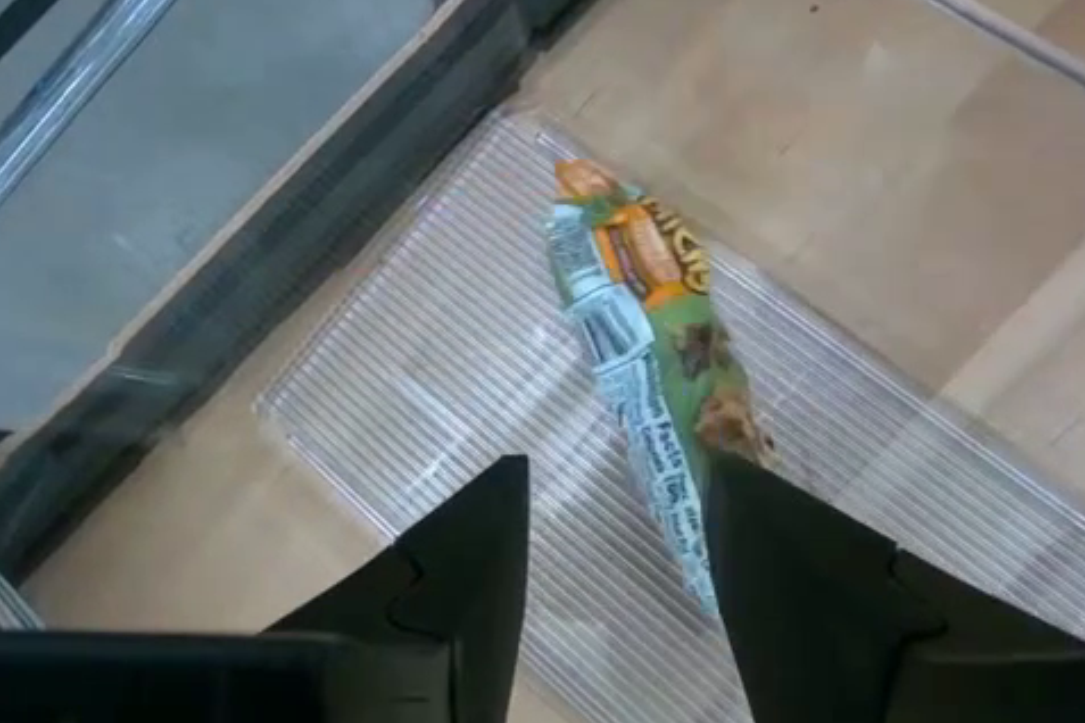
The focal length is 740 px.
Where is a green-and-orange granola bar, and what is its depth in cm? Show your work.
Pixel: (644, 374)
Edges: (608, 398), (734, 346)
Apparent size = √((734 - 608)² + (398 - 346)²) = 136 px
Real size ≈ 3.4 cm
Depth = focal length · real size / apparent size = 740 · 3.4 / 136 = 18.5 cm
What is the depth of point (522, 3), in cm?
20.8
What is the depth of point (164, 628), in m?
0.205
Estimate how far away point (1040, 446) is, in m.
0.181
